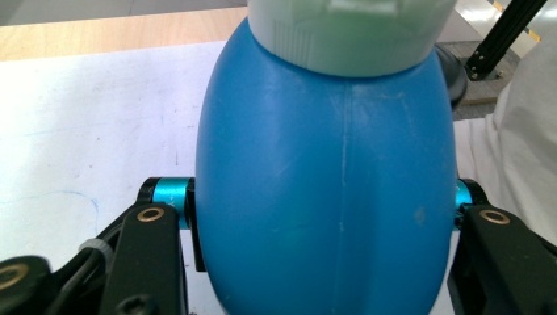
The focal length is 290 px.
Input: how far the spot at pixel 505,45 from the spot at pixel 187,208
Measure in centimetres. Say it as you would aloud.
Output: One hundred sixty-one centimetres
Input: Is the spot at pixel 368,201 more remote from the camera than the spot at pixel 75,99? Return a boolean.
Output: False
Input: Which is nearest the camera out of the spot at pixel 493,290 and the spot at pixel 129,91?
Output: The spot at pixel 493,290
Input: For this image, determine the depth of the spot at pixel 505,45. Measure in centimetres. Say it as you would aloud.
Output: One hundred twenty-three centimetres
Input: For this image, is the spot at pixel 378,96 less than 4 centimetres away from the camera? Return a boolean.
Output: False
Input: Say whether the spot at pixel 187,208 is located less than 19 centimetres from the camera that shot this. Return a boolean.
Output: True
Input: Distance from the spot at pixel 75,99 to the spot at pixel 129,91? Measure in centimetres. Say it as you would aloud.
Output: Five centimetres
